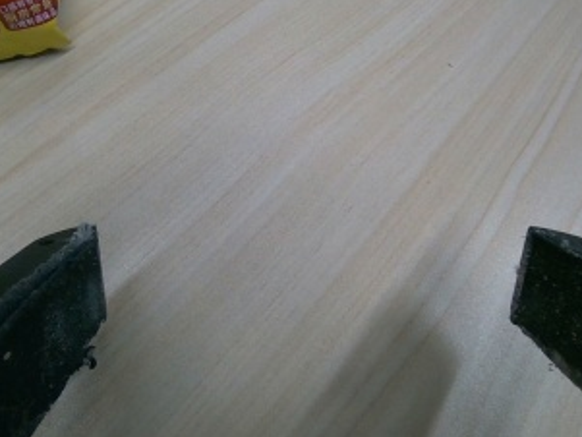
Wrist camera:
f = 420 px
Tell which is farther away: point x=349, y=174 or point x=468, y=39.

Point x=468, y=39

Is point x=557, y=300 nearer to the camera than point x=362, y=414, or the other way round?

Point x=557, y=300

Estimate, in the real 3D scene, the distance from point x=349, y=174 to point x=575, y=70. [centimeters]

10.5 cm

